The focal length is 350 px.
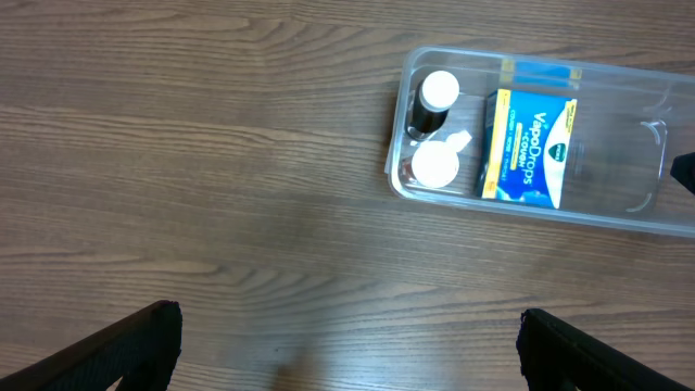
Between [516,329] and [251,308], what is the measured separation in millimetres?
306

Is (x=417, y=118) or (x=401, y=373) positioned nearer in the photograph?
(x=417, y=118)

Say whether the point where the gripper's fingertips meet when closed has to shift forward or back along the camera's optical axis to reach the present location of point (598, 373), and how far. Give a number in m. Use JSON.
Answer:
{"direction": "back", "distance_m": 0.030}

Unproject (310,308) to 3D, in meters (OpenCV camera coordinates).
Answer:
(-0.045, 0.130, 0.407)

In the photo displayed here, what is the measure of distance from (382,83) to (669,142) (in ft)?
1.079

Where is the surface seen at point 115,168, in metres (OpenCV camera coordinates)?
(-0.272, -0.032, 0.408)

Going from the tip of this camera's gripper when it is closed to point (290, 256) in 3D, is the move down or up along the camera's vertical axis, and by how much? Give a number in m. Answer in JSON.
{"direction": "down", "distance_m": 0.036}

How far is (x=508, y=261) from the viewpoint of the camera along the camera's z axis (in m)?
0.401

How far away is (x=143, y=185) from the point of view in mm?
408

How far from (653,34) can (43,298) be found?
763 millimetres

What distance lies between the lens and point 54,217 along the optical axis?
1.348ft

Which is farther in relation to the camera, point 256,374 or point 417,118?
point 256,374

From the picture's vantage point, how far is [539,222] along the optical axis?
0.398 m

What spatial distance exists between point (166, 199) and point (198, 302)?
12.6 centimetres

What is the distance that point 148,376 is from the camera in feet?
0.271

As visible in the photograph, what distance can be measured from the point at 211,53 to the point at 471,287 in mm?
401

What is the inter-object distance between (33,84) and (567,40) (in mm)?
616

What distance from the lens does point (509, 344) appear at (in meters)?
0.403

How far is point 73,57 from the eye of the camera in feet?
1.333

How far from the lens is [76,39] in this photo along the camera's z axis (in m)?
0.406

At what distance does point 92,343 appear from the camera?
6.7cm

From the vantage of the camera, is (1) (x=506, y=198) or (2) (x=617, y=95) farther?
(2) (x=617, y=95)

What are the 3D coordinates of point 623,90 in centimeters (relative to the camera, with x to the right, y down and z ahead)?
(27.9, -10.7, 35.4)

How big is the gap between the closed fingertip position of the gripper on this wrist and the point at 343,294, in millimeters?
321

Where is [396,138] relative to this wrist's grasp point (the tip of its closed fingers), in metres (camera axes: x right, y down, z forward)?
(0.042, -0.083, 0.209)
